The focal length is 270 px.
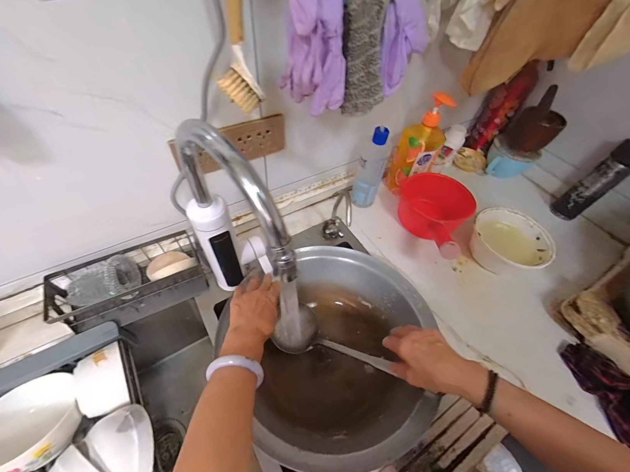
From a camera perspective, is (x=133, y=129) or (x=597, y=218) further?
(x=597, y=218)

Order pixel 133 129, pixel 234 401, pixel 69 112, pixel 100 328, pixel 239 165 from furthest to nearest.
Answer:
pixel 100 328 → pixel 133 129 → pixel 69 112 → pixel 234 401 → pixel 239 165

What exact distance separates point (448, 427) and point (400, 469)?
4.11 inches

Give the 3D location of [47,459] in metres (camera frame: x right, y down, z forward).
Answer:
(-0.377, 0.315, 0.385)

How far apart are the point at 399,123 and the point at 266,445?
2.227ft

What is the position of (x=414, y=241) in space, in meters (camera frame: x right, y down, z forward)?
(0.248, 0.013, 0.688)

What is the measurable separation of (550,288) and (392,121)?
20.43 inches

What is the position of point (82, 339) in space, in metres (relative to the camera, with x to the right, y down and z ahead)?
(-0.415, 0.185, 0.489)

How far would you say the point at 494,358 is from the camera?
56.3 cm

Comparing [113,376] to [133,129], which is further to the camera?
[113,376]

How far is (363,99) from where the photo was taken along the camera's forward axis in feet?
1.24

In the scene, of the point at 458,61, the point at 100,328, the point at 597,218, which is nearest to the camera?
the point at 100,328

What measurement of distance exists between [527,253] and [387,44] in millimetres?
569

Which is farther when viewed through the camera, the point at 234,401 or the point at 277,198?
the point at 277,198

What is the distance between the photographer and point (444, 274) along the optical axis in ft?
2.07

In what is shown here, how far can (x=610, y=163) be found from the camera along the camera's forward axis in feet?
2.22

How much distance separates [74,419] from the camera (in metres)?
0.41

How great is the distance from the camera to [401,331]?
449 mm

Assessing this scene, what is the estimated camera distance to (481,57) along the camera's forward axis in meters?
0.50

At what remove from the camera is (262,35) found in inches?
15.47

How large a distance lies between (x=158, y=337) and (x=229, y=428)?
1.402ft

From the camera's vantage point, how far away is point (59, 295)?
1.552 ft

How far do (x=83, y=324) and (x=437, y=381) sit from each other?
58.9cm
